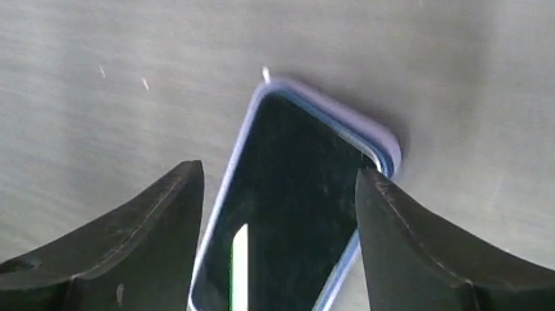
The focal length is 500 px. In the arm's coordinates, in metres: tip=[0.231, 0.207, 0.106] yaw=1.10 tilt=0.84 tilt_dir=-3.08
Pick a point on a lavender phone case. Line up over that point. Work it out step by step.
Lavender phone case: at (356, 128)
Going straight down, the gripper lands at: (365, 134)
Error right in the picture ≈ -0.005 m
Error up in the picture ≈ 0.002 m
Picture right, in the arm's axes = (cos(yaw), sin(yaw)) = (cos(1.10), sin(1.10)) = (0.454, 0.891)
Picture up, in the arm's axes = (-sin(yaw), cos(yaw)) = (-0.891, 0.454)
Move = error right * picture right + error up * picture up = -0.005 * (0.454, 0.891) + 0.002 * (-0.891, 0.454) = (-0.004, -0.004) m
New position = tip + move = (0.231, 0.207) + (-0.004, -0.004) = (0.227, 0.203) m
Distance to move = sqrt((-0.004)^2 + (-0.004)^2) = 0.006 m
Lined up before the move (within 0.02 m)? 0.006 < 0.02, so yes
